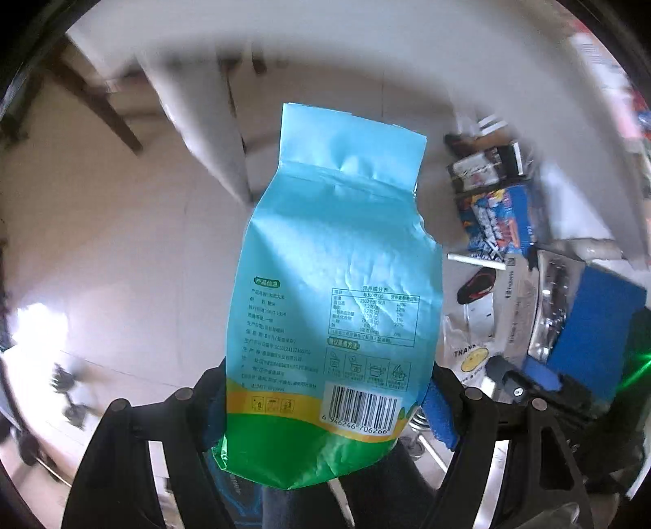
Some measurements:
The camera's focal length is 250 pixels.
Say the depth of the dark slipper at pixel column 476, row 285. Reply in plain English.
The dark slipper at pixel column 476, row 285 lies at roughly 867 mm from the camera.

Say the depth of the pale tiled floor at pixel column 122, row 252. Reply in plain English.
The pale tiled floor at pixel column 122, row 252 lies at roughly 632 mm from the camera.

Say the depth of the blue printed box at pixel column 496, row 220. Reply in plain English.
The blue printed box at pixel column 496, row 220 lies at roughly 668 mm from the camera.

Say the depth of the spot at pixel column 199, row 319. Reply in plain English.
The spot at pixel column 199, row 319 lies at roughly 707 mm from the camera.

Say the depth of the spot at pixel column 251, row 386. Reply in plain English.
The spot at pixel column 251, row 386 lies at roughly 81 mm from the camera.

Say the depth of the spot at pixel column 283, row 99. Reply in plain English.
The spot at pixel column 283, row 99 lies at roughly 688 mm from the camera.

